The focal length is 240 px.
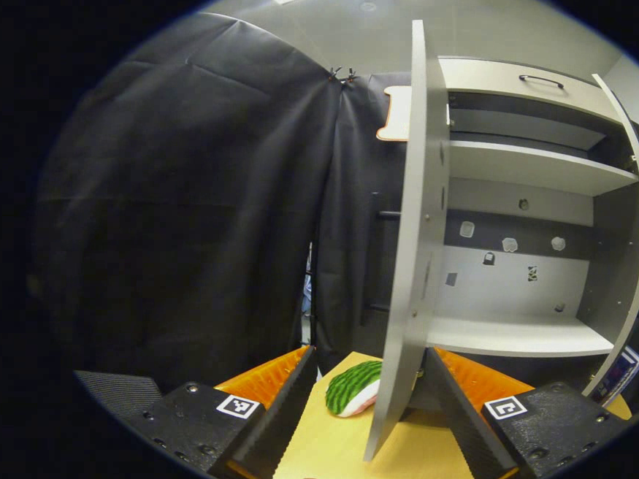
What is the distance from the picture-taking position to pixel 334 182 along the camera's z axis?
83.2 centimetres

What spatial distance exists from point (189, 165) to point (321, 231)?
52.7cm

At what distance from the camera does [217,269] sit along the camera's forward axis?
55.4 cm

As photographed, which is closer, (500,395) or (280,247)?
(500,395)

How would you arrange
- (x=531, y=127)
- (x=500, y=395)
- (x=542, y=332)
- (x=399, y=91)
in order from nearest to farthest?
(x=500, y=395) < (x=542, y=332) < (x=531, y=127) < (x=399, y=91)

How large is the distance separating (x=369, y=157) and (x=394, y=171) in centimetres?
12.0

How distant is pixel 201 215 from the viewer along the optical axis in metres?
0.508

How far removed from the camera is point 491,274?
51.1 cm

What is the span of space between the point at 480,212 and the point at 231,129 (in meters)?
0.721

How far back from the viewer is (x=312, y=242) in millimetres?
853

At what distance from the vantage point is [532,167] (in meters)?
0.330

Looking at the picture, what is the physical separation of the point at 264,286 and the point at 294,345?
14.61 inches

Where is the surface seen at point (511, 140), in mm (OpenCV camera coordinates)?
(543, -358, 461)

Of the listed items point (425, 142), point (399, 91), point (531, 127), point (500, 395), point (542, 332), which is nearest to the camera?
point (500, 395)

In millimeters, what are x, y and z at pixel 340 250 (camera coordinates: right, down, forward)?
(76, 47, 846)

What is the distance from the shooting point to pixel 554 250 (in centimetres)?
39.9

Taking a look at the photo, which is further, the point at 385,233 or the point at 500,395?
the point at 385,233

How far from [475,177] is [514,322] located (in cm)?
46.8

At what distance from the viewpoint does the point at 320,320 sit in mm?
883

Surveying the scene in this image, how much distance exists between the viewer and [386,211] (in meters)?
0.784

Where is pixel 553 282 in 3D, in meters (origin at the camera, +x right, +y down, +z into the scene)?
(0.641, 0.136, 0.395)

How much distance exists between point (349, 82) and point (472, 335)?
116.7 cm

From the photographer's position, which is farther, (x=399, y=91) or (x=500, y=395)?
(x=399, y=91)
